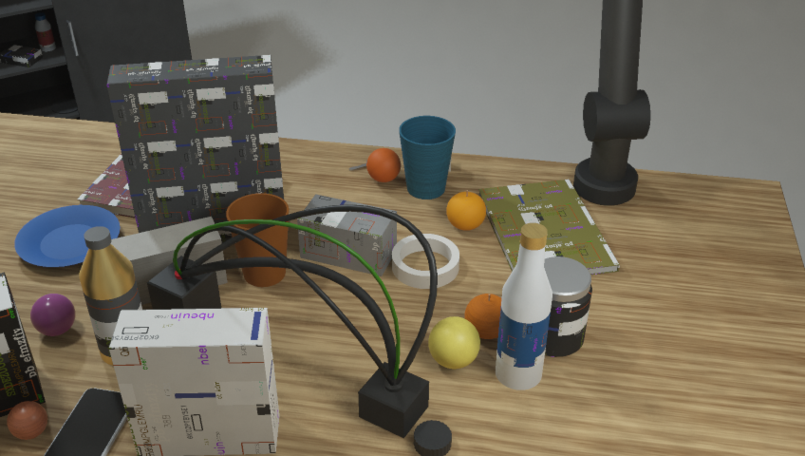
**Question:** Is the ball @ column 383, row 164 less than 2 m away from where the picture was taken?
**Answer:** yes

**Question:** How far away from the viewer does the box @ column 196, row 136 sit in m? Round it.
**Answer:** 1.3

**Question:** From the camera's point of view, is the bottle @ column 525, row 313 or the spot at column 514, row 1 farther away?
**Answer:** spot at column 514, row 1

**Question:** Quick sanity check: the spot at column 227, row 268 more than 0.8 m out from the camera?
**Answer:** yes

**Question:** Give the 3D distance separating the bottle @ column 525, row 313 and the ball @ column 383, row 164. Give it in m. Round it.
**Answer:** 0.5

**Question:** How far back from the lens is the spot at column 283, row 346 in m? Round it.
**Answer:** 1.2

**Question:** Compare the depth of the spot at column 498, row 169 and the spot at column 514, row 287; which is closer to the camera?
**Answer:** spot at column 514, row 287

